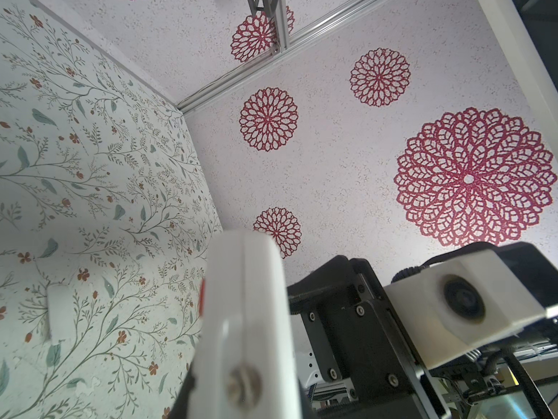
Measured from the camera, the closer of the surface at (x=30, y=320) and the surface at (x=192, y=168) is the surface at (x=30, y=320).
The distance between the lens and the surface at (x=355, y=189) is 831 millimetres.
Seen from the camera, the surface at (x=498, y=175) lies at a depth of 774 millimetres.
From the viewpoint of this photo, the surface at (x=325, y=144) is 838 millimetres away.
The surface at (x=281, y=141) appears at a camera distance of 854 millimetres.
